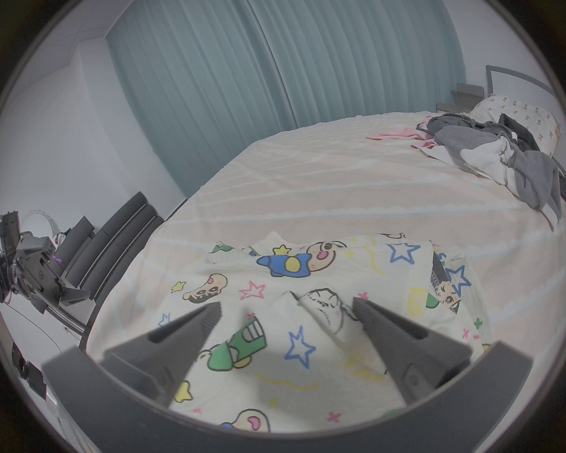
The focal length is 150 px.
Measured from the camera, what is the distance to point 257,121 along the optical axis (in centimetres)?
116.9

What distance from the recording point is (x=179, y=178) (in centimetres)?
165.9

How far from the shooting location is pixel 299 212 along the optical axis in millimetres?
248

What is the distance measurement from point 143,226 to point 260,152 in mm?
1604

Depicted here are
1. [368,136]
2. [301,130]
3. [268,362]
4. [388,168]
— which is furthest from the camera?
[301,130]

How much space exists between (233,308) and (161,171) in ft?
7.05

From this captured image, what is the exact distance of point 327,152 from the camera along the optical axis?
0.40 meters

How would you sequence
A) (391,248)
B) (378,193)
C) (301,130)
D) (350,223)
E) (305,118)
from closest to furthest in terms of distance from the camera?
(391,248) < (350,223) < (378,193) < (301,130) < (305,118)

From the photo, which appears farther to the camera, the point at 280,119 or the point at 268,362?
the point at 280,119

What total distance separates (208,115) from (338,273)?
5.476 feet

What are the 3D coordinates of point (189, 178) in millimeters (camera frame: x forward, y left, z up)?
(1662, 1152, 599)

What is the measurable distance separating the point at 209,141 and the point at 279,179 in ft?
4.68

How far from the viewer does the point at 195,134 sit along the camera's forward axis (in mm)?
1279

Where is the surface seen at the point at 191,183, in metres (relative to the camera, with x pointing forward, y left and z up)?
(1.711, 1.148, 0.551)

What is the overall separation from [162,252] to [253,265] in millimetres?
330

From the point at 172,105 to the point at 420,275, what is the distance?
77.56 inches

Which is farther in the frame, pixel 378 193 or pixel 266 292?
pixel 378 193

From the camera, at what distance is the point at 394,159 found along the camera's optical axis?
0.900 feet

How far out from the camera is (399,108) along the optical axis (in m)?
0.85

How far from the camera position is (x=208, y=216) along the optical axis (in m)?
0.36

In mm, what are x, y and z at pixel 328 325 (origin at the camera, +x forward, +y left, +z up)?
(85, -29, -63)

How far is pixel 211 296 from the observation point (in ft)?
0.42

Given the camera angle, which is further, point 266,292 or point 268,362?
point 266,292
